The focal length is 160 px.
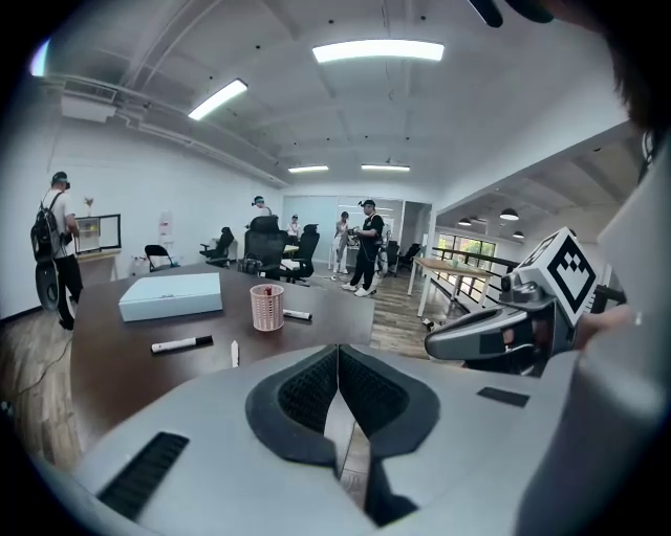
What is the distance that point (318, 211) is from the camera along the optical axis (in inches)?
207.42

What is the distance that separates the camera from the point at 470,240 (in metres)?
4.298

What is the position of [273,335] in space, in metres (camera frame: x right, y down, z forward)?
(-0.157, 0.168, 0.359)

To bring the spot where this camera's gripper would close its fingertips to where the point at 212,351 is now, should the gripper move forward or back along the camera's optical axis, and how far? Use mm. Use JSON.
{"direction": "forward", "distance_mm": 153}

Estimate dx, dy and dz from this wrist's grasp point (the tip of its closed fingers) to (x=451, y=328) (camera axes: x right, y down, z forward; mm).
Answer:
(115, 12, 32)

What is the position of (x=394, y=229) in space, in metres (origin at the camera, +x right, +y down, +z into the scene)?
(1.885, -1.244, 4.888)

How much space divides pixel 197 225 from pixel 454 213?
6.755 m

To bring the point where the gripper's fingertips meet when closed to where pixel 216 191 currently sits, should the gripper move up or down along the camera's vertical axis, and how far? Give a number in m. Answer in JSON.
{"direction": "up", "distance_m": 1.984}

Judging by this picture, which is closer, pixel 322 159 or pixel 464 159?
pixel 464 159

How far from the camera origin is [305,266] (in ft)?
7.862

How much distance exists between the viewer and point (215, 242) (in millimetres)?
3389

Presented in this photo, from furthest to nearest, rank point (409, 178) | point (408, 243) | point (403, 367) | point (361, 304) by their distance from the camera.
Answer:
1. point (408, 243)
2. point (409, 178)
3. point (361, 304)
4. point (403, 367)

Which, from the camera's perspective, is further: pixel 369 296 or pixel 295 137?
pixel 295 137

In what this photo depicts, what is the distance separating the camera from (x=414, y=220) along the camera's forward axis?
16.392ft

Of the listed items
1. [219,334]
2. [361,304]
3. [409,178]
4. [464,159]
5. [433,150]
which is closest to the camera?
[219,334]

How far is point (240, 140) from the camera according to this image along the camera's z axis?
9.484ft

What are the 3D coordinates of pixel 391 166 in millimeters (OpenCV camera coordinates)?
(1439, -2656, 3616)

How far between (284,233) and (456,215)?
497.7cm

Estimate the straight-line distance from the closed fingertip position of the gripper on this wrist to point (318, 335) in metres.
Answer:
0.304

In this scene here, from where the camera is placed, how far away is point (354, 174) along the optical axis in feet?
15.932

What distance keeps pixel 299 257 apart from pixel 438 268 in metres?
2.081

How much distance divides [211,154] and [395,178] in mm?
5199

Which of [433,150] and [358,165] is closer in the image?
[433,150]

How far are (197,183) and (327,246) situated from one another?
405.2cm

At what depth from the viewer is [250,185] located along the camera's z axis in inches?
163.98

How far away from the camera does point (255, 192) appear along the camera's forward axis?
14.469ft

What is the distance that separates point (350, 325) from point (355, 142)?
4885 mm
